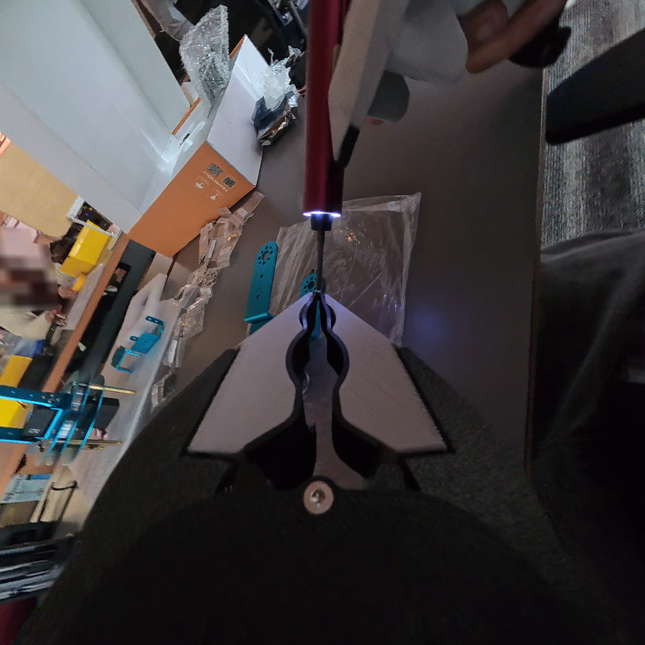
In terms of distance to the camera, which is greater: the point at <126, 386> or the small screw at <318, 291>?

the point at <126, 386>

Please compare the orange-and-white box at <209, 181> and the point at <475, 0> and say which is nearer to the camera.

the point at <475, 0>

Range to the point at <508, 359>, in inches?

5.3 in

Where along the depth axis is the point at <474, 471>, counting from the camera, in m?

0.060 m

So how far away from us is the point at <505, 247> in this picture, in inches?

6.1 in

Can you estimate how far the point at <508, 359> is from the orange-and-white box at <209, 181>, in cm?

44.5 cm

